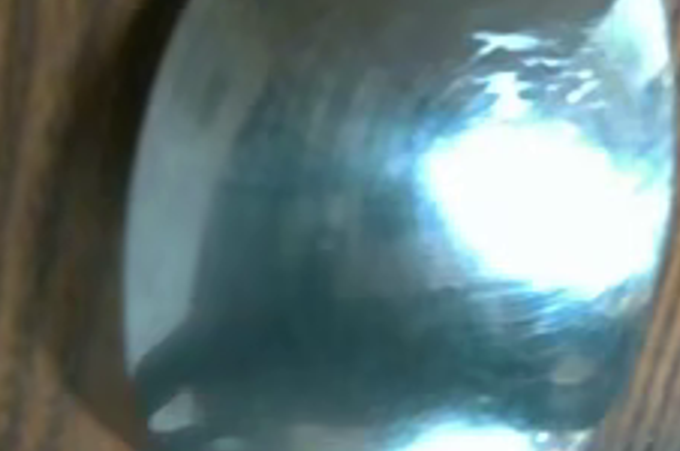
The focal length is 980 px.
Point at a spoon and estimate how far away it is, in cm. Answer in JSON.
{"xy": [404, 169], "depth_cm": 7.7}
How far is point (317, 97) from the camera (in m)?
0.076
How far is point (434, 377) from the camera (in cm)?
8.1
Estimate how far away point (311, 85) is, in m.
0.076
